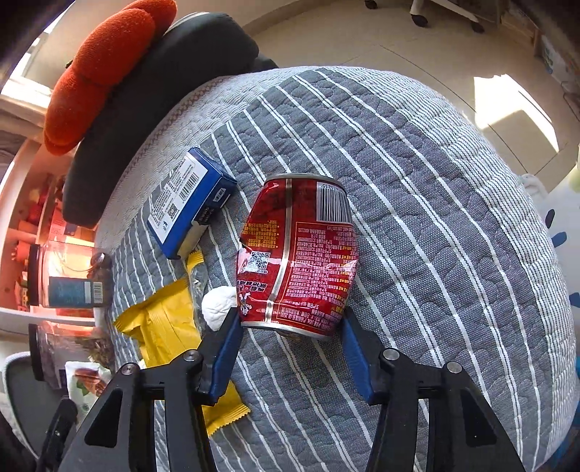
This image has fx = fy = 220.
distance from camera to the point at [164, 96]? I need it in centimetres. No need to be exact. 24 cm
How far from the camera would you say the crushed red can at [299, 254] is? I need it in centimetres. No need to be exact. 10 cm
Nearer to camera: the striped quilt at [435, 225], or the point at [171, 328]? the striped quilt at [435, 225]
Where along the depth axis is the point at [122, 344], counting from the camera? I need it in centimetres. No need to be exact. 24 cm
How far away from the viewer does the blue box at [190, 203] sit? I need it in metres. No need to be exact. 0.17 m
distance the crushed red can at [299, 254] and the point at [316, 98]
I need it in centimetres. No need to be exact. 15 cm
